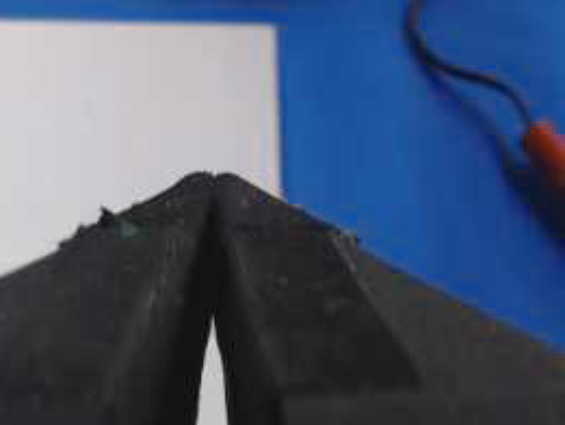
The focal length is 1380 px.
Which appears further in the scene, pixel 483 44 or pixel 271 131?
pixel 483 44

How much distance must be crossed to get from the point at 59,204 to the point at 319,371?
1.451ft

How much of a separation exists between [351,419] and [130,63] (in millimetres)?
536

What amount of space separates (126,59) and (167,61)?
0.72 inches

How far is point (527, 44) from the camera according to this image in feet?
2.079

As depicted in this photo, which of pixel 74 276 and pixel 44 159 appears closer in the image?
pixel 74 276

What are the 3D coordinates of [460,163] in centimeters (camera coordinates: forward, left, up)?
(55.8, -7.1, 2.0)

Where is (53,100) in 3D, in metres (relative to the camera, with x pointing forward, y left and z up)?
(0.578, 0.097, 0.047)

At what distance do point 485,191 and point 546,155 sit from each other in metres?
0.027

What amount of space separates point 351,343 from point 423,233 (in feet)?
1.414

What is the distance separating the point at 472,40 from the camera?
635mm

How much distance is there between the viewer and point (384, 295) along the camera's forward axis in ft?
0.351

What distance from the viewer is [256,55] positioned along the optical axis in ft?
2.013

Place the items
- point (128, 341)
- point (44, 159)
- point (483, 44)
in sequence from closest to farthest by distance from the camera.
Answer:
point (128, 341)
point (44, 159)
point (483, 44)

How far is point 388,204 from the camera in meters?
0.535

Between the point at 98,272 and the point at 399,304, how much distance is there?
2.5 centimetres

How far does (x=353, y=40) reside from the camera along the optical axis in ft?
2.067

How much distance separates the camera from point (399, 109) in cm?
58.7

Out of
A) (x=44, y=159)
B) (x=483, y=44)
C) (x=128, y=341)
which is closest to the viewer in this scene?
(x=128, y=341)

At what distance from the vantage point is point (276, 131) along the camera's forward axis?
56.9cm

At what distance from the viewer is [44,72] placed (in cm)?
59.3

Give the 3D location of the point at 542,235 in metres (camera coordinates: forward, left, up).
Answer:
(0.525, -0.097, -0.008)
